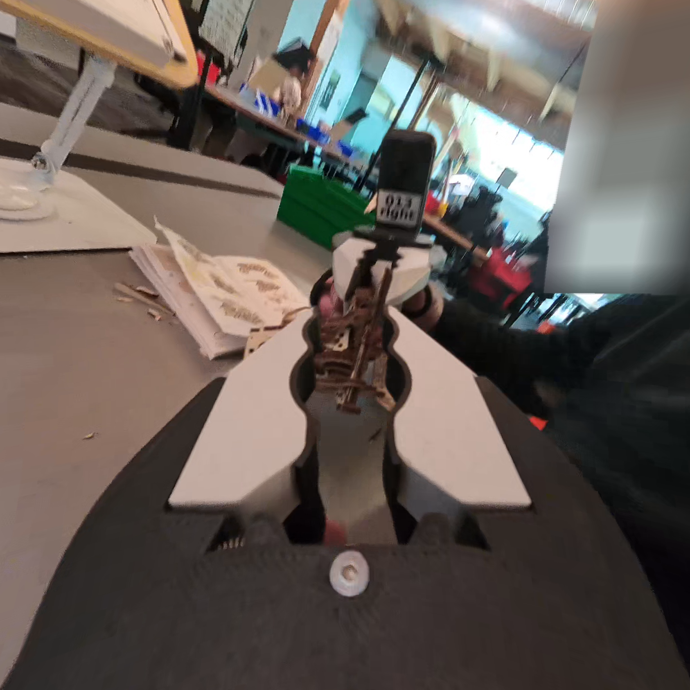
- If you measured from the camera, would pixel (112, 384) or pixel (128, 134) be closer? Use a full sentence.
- From the camera's viewpoint, the closer of pixel (112, 384) and pixel (128, 134) is pixel (112, 384).
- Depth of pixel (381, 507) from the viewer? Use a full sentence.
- The distance from the camera to pixel (381, 507) is 23.8 centimetres.
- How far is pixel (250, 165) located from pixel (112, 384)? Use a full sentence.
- Pixel (112, 384) lies at a distance from pixel (250, 165) of about 310.0 centimetres.
